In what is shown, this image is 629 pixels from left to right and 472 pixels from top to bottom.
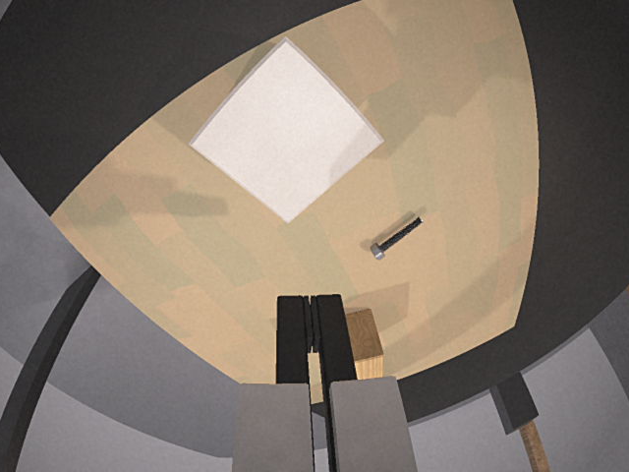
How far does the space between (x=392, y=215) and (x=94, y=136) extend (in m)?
0.194

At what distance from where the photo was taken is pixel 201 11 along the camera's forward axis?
9.5cm

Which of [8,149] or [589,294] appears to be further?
[589,294]

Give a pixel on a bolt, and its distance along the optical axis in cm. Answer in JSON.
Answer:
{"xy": [393, 239], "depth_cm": 17.9}

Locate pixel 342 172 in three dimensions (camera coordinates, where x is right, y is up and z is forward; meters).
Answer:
(0.011, 0.023, 0.101)

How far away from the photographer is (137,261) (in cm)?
17.6

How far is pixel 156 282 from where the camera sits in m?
0.190

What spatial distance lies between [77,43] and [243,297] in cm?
21.1

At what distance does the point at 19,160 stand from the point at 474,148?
31.8 cm

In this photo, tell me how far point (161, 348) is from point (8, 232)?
126.2 cm

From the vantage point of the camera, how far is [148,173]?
5.51 inches

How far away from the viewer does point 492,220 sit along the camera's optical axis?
0.190 meters

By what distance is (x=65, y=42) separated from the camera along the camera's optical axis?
3.23 inches

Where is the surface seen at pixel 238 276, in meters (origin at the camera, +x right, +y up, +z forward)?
(-0.055, -0.030, 0.194)

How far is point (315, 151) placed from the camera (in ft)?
0.313

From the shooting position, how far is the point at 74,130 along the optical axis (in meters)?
0.114

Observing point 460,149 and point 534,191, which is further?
point 534,191

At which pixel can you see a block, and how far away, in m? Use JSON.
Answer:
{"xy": [286, 132], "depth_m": 0.090}

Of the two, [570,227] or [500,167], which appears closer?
[500,167]
